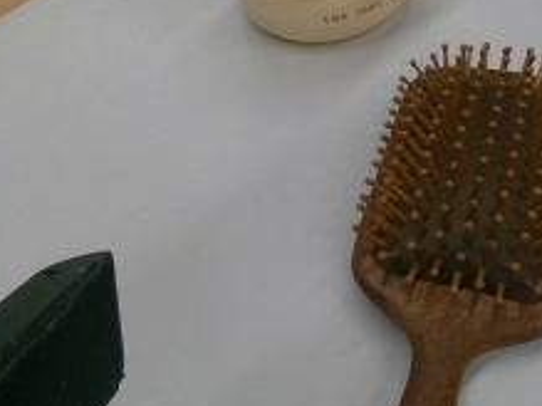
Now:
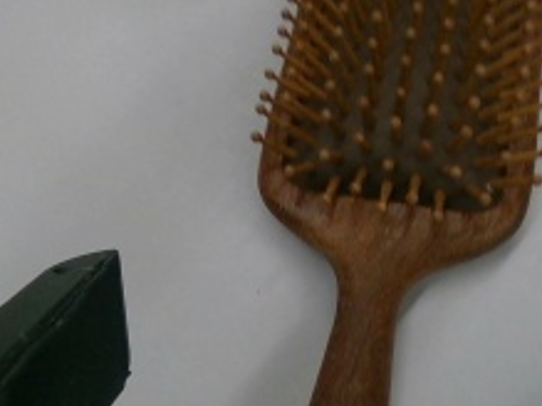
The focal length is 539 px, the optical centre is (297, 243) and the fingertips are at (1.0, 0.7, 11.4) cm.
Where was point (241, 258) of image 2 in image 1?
[331, 325]
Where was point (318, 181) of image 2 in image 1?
[401, 268]
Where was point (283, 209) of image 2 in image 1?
[371, 286]
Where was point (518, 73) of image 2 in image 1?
out of view
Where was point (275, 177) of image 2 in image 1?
[367, 260]
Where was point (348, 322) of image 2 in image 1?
[420, 381]
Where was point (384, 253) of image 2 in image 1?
[453, 328]
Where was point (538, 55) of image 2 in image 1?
out of view
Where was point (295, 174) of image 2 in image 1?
[385, 259]
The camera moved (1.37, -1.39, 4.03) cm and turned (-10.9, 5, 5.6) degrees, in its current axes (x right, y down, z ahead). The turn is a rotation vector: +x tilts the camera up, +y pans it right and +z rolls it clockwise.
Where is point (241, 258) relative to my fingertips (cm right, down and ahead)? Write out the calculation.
Match in image 1: (331, 325)
Lens distortion: small
Corrected for the turn = (331, 325) rotated by (10.9, -5, -5.6) degrees = (286, 220)
Parallax in x = 286 - 241 = 45 px
Pixels from centre = 286 - 297 = -11 px
Depth = (focal length × move right - pixels from centre × move ahead) / parallax = (539 × 1.37 - (-11) × 4.03) / 45 = (738.43 - (-44.33)) / 45 = 782.76 / 45 = 17.4 cm
Right of the camera = (x - centre x) × depth / focal length = (241 - 297) × 17.4 / 539 = -1.8 cm
Down from the camera = (y - centre y) × depth / focal length = (258 - 243) × 17.4 / 539 = 0.5 cm
From the fingertips = (right, down, depth) - fingertips = (-1.8, 0.5, 17.4) - (1.0, 0.7, 11.4) = (-2.8, -0.2, 6.0) cm
Is that point where the fingertips would close? no
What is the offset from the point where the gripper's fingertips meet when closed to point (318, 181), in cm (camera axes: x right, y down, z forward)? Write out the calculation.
Match in image 1: (401, 268)
Lens distortion: small
Corrected for the turn = (401, 268) rotated by (10.9, -5, -5.6) degrees = (351, 157)
Parallax in x = 351 - 318 = 33 px
Pixels from centre = 351 - 297 = 54 px
Depth = (focal length × move right - pixels from centre × move ahead) / parallax = (539 × 1.37 - 54 × 4.03) / 33 = (738.43 - 217.62) / 33 = 520.81 / 33 = 15.8 cm
Right of the camera = (x - centre x) × depth / focal length = (318 - 297) × 15.8 / 539 = 0.6 cm
Down from the camera = (y - centre y) × depth / focal length = (181 - 243) × 15.8 / 539 = -1.8 cm
From the fingertips = (right, down, depth) - fingertips = (0.6, -1.8, 15.8) - (1.0, 0.7, 11.4) = (-0.4, -2.5, 4.4) cm
Is that point where the fingertips would close? no
